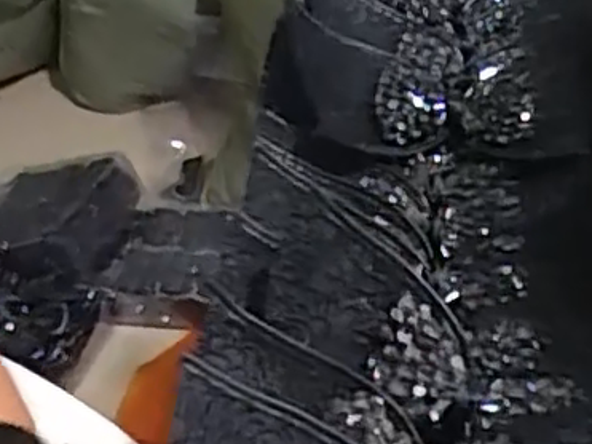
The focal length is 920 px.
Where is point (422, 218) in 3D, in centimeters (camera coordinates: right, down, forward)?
(6.6, -0.2, 48.0)

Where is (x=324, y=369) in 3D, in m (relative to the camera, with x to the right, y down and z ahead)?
(0.013, 0.063, 0.401)

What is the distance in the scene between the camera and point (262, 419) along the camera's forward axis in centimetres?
37.8

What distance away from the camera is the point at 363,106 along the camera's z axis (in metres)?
0.515

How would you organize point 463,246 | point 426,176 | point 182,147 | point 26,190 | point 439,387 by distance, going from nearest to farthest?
point 439,387, point 463,246, point 426,176, point 26,190, point 182,147

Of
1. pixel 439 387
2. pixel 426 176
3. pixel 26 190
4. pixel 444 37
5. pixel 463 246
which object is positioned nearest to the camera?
pixel 439 387

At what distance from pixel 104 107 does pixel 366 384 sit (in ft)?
4.789

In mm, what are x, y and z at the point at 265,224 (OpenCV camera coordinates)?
(-14, 1, 452)

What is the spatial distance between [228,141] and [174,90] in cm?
15.8

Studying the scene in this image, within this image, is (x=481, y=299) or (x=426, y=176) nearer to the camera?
(x=481, y=299)

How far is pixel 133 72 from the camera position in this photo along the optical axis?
170.2 cm

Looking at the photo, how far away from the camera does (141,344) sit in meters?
1.355

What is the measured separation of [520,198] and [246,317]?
0.523 ft

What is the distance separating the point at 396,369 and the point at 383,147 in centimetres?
14.9

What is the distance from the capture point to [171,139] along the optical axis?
1665 mm

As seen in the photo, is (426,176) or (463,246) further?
(426,176)

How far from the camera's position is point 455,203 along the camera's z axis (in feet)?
1.590

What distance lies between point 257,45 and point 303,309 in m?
1.065

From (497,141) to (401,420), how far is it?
0.600 feet

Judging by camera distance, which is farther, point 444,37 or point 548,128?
point 444,37

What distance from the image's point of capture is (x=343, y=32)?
54.0 cm

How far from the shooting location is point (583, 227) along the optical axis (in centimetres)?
42.6

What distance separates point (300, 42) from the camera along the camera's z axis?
0.521m
